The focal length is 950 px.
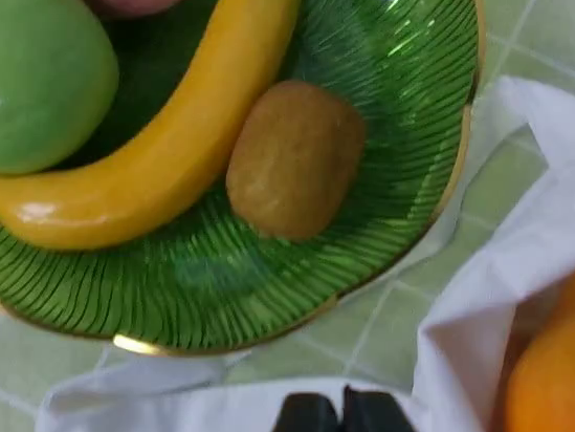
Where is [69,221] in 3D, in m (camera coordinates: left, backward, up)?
(0.088, -0.387, -0.002)

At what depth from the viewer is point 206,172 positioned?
15.46 inches

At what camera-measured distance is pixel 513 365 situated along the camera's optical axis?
355mm

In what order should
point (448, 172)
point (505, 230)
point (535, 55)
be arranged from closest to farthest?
point (505, 230)
point (448, 172)
point (535, 55)

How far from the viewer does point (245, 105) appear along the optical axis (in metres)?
0.394

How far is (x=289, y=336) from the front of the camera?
1.349 ft

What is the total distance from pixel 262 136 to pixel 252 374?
0.345 ft

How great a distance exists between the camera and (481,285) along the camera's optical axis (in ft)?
1.048

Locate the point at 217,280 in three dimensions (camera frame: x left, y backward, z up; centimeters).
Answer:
(3.0, -40.6, -2.8)

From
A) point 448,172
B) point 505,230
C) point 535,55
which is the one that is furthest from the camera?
point 535,55

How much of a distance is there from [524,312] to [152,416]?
160 millimetres

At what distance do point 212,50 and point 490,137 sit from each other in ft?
0.405

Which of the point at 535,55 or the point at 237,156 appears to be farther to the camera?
the point at 535,55

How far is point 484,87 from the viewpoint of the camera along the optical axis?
0.417 m

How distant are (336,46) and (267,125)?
7.1 centimetres

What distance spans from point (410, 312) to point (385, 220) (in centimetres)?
4.3

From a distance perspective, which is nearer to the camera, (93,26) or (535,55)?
(93,26)

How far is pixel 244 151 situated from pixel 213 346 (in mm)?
78

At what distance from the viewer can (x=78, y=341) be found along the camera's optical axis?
1.359ft

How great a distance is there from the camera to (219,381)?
40.9 centimetres

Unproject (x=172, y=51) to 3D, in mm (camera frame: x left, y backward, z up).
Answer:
(52, -429, 74)

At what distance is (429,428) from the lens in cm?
32.7
